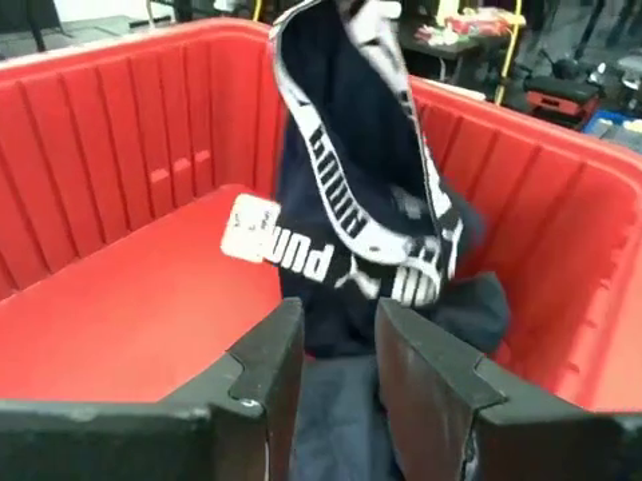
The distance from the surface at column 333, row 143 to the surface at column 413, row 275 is 9.9 centimeters.
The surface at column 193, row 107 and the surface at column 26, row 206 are 19.4 centimeters apart.
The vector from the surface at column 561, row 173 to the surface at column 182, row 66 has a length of 35.1 centimeters.
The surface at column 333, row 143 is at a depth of 26.9 centimeters.
